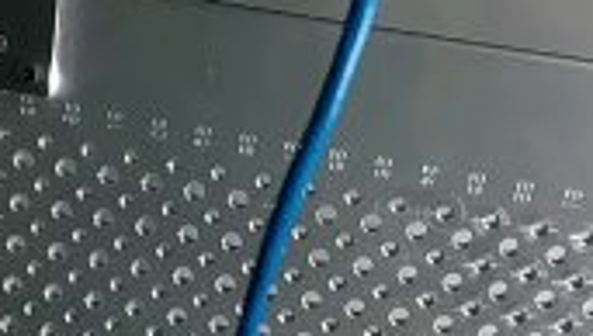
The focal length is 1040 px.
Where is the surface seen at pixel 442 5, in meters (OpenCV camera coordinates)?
(0.059, -0.065, 0.441)

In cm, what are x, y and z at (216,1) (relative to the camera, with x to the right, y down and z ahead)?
(-3.4, -6.9, 45.0)

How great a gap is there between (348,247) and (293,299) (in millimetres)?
35

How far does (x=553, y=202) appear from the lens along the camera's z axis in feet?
1.476

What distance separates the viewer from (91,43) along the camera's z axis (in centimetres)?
45.9

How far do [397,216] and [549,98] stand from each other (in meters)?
0.079

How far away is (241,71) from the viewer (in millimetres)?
455

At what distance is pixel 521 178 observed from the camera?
0.450 metres

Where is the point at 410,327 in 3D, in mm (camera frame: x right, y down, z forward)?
(51, 71, 466)

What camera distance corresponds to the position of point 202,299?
0.477 meters

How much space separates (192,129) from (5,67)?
86mm

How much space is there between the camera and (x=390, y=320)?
467 millimetres

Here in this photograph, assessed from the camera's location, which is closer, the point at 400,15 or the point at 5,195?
the point at 400,15

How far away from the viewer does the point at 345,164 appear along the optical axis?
456 mm

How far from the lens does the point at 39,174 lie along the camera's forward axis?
1.549 ft

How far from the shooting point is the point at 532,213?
1.482 ft

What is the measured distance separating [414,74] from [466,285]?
95mm

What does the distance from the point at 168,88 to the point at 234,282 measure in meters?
0.092

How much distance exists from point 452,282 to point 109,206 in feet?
0.519
